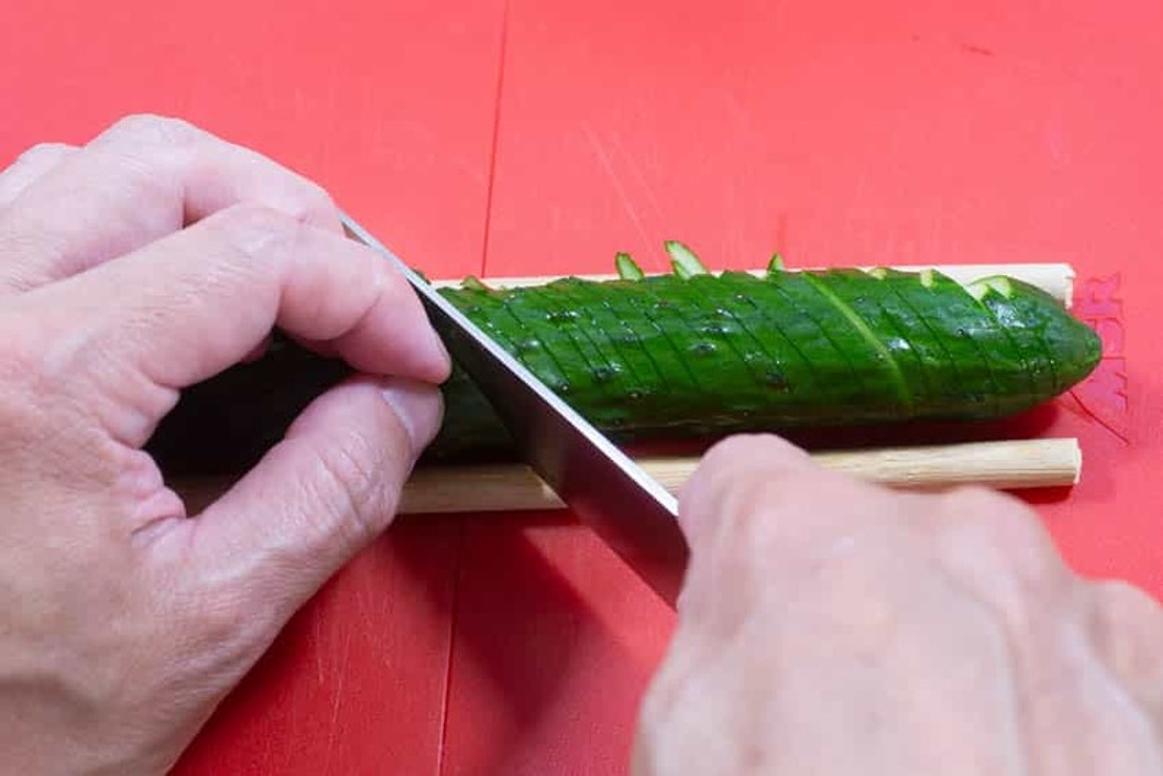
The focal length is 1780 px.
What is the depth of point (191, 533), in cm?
28.4
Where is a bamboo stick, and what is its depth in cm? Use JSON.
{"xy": [670, 475], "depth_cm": 35.0}
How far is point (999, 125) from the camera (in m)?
0.400
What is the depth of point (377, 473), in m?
0.301
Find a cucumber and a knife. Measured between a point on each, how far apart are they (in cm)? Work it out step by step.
Cucumber: at (703, 358), depth ≈ 34.0 cm
Knife: at (561, 444), depth ≈ 31.5 cm
Offset across the image ≈ 3.1 cm
Depth offset = 34.0 - 31.5 = 2.5 cm
Total distance = √(offset across the image² + depth offset²) = √(3.1² + 2.5²) = 4.0 cm
